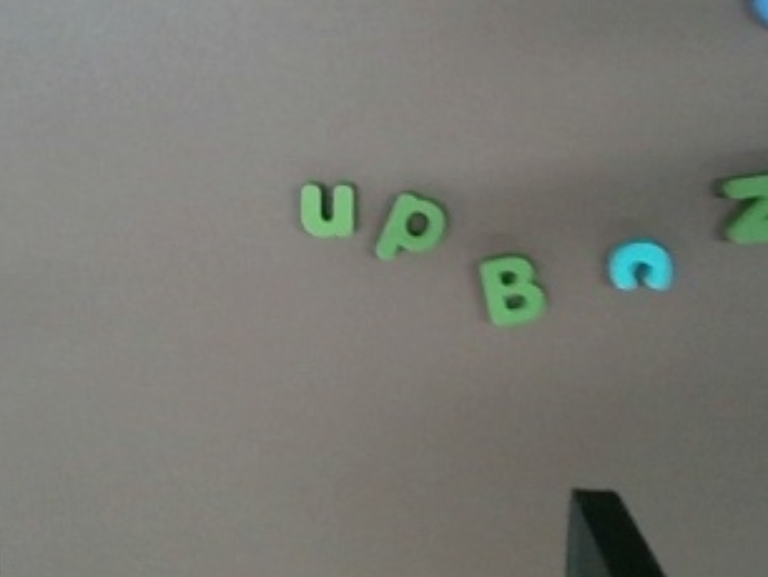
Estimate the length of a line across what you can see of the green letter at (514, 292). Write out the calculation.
Physical size ≈ 3.1 cm
Endpoints: (507, 257), (520, 321)
Apparent size = √((520 - 507)² + (321 - 257)²) = 65 px
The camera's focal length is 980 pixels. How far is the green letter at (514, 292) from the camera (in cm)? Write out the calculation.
Distance = focal length × physical size / apparent size = 980 × 3.1 / 65 = 46.7 cm
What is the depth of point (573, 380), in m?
0.467
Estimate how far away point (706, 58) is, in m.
0.436
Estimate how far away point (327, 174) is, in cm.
45.4
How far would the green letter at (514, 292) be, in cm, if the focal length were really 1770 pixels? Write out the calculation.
Distance = focal length × physical size / apparent size = 1770 × 3.1 / 65 = 84.4 cm
